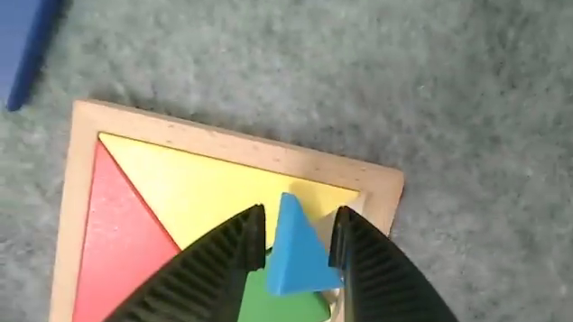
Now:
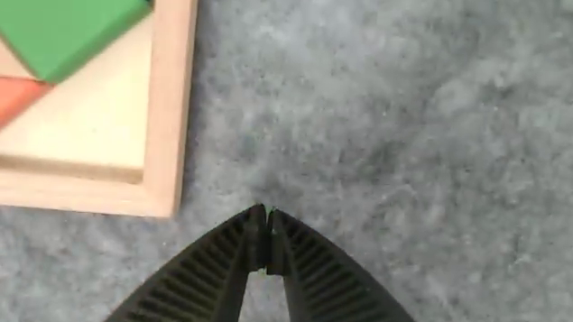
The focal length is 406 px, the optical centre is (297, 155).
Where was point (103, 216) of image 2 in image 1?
out of view
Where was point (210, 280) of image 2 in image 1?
on the gripper
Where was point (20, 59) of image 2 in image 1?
out of view
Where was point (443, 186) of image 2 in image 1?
out of view
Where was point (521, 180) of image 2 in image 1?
out of view
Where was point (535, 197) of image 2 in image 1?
out of view
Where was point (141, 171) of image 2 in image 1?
out of view
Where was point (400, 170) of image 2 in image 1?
out of view
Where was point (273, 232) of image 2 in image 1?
on the gripper
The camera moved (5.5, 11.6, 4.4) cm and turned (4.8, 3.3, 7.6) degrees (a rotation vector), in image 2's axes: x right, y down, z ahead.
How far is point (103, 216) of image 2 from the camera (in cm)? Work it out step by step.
Same point in image 1: out of view, so can't triangulate
Depth ≈ 12.8 cm
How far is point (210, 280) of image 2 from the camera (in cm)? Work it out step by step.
Same point in image 1: it moves with the camera, so can't triangulate
Depth ≈ 9.5 cm
